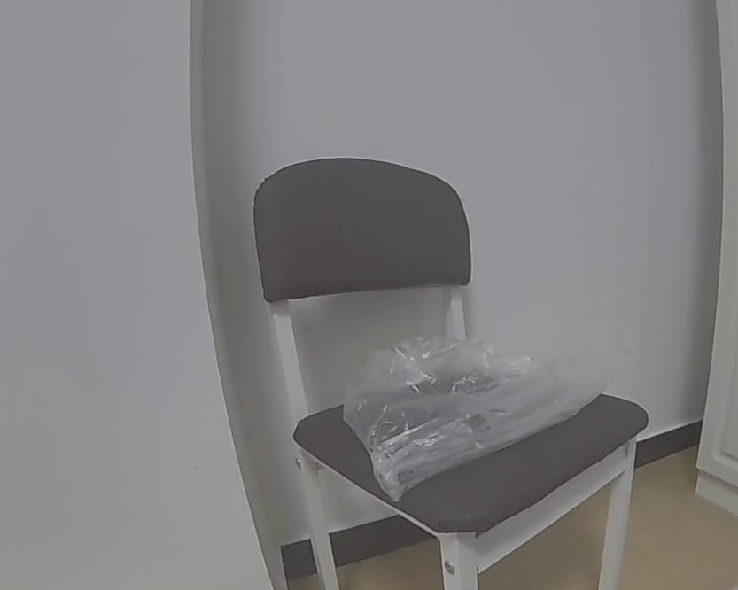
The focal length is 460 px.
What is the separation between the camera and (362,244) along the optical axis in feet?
2.335

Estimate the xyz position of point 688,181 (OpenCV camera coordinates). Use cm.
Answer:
(86.7, -36.8, 111.1)

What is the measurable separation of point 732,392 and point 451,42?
1003 mm

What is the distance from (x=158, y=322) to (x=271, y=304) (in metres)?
0.174

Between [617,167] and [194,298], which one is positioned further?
[617,167]

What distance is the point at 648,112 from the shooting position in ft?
3.456

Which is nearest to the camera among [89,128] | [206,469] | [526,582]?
[89,128]

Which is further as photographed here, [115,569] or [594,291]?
[594,291]

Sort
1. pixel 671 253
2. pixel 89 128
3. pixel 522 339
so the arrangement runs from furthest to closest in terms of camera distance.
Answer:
1. pixel 671 253
2. pixel 522 339
3. pixel 89 128

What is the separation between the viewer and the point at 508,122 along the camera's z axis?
0.956m

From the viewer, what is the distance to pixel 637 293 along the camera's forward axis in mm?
1089

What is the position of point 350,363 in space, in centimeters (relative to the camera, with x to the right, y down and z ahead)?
(-3.8, 13.1, 89.7)

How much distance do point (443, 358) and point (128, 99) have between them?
0.519 meters

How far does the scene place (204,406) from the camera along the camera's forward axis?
556 millimetres

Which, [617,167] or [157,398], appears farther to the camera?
[617,167]

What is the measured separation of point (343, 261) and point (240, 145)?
0.315 m

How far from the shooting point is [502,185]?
0.963 m

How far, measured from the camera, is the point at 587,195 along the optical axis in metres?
1.022

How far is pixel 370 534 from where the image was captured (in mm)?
926

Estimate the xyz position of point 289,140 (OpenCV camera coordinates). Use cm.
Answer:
(-14.7, -27.8, 84.6)

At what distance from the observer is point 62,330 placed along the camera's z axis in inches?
19.90

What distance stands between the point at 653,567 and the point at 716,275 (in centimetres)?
93.1

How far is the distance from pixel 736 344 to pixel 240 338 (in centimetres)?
106.9
